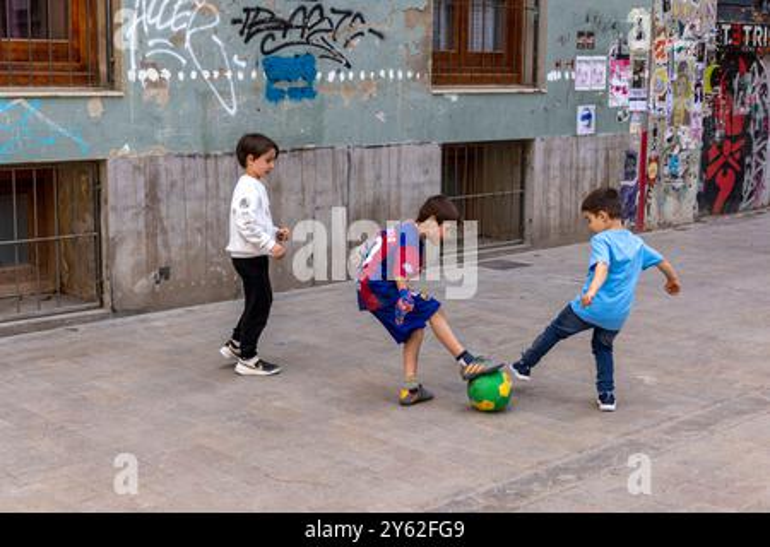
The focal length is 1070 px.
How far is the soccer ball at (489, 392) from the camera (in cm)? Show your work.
Edge pixels: (466, 390), (512, 390)
Actual size ≈ 27.0 cm
Size in the image = 512 - 466 = 46 px
Depth = focal length × actual size / size in the image = 1070 × 27.0 / 46 = 628.0 cm
